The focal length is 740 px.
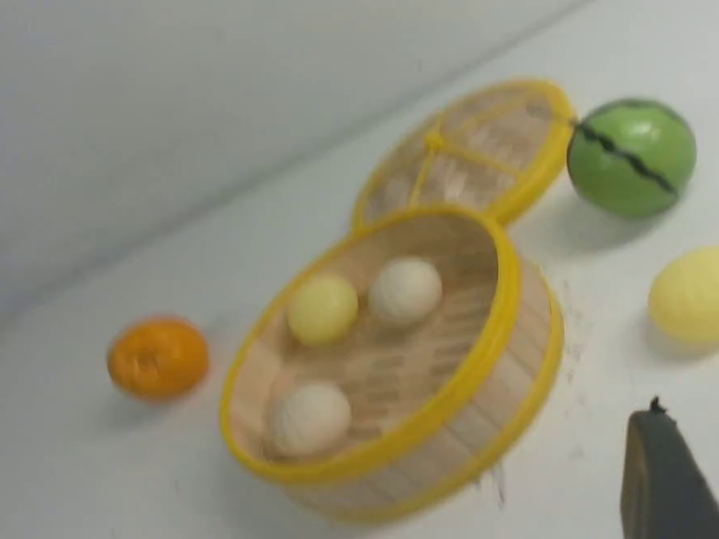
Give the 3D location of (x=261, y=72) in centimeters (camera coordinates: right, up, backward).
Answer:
(-10.1, 20.7, -79.9)

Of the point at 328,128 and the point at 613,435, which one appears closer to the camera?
the point at 613,435

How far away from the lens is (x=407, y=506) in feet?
1.312

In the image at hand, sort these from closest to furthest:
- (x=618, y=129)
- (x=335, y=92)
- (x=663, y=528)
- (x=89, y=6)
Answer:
(x=663, y=528) < (x=618, y=129) < (x=89, y=6) < (x=335, y=92)

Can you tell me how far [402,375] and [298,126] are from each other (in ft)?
1.508

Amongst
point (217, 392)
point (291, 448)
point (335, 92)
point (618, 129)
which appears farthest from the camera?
point (335, 92)

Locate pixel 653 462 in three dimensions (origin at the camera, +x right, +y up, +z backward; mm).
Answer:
(38, -25, -92)

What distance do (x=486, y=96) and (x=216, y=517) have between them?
0.391m

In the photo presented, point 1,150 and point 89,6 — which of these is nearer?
point 89,6

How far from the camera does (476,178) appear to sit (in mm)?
542

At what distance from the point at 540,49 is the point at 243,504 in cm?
46.6

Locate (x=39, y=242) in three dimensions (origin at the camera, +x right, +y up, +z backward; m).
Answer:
(-0.382, 0.032, -0.941)

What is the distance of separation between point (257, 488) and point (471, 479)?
19.7 cm

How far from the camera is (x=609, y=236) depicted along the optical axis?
450mm

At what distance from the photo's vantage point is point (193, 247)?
2.848 ft

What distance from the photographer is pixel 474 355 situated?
0.362 meters

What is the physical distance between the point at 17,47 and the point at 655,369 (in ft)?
2.266

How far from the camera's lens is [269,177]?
88.2cm

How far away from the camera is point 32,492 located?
73.0 cm

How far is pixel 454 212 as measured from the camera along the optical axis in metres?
0.463

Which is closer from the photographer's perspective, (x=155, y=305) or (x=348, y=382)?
(x=348, y=382)

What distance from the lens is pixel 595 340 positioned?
15.86 inches

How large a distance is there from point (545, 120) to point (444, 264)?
5.52 inches
